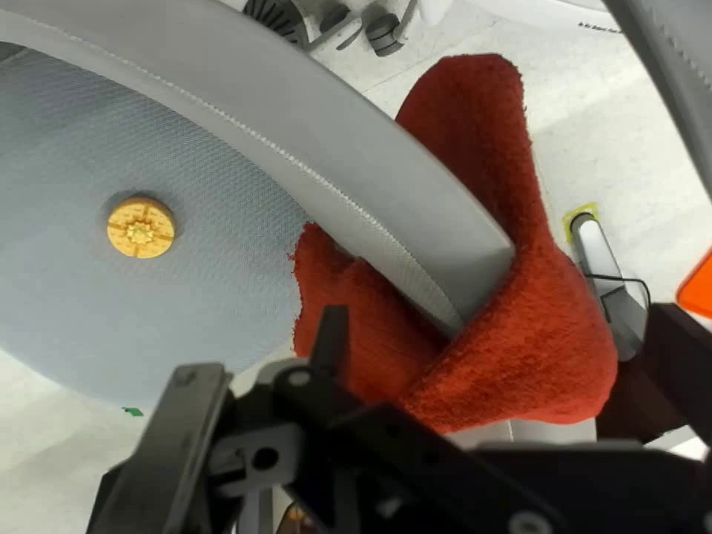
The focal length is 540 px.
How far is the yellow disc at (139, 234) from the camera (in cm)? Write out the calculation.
Real size ≈ 8.0 cm
Edge pixels: (135, 258), (147, 196)
Size in the image = sqrt((147 - 135)^2 + (258 - 196)^2) = 63 px
Distance = focal length * real size / size in the image = 540 * 8.0 / 63 = 68.6 cm
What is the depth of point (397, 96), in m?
1.071
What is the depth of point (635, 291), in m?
1.439
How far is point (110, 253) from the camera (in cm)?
67.1
